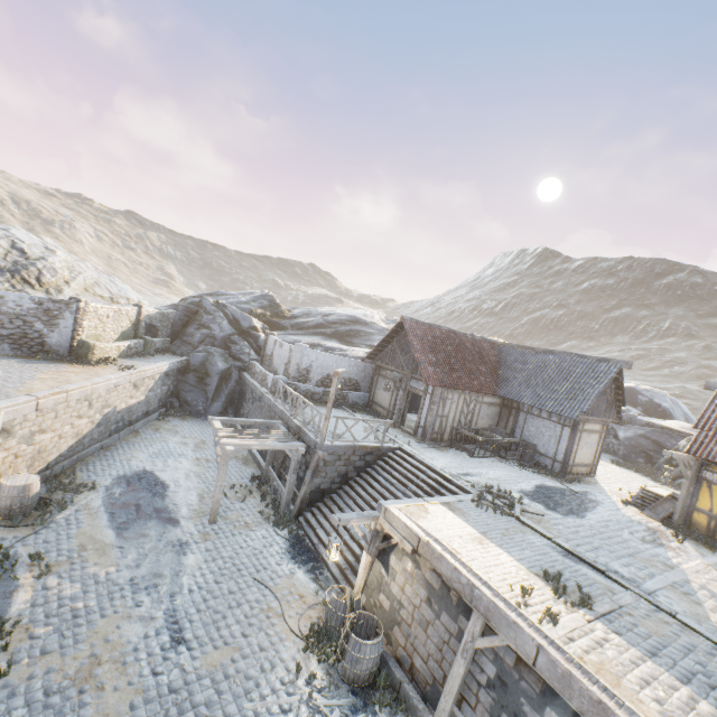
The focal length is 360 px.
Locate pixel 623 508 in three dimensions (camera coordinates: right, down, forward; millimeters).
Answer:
(10942, 6176, 14805)

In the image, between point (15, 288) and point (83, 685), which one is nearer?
point (83, 685)

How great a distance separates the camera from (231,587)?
1031 centimetres

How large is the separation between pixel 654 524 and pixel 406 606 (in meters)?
11.1

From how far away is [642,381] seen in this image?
60469mm

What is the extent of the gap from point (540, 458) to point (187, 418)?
2115 centimetres

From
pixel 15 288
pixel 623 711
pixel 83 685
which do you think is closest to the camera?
pixel 623 711

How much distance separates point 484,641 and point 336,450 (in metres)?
8.43

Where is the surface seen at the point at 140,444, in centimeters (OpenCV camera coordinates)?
(-1105, 434, 1817)

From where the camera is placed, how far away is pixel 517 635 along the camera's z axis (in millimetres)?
6605

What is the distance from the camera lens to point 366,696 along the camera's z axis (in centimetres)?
809

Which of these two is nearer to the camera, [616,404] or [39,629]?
[39,629]

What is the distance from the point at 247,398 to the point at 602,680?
21.5 m

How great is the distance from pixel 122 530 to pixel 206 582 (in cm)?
365

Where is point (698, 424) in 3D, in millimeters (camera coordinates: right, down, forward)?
(13352, 2574, 14078)

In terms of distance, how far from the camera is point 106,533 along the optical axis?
11344mm

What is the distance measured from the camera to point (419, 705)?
7766mm

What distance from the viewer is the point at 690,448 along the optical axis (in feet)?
44.6

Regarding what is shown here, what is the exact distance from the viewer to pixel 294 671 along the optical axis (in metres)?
8.28

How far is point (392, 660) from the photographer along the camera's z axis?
870 centimetres

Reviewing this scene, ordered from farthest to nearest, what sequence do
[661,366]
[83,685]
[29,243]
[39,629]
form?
[661,366] → [29,243] → [39,629] → [83,685]

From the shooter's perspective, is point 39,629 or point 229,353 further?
point 229,353

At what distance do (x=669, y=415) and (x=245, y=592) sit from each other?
1493 inches
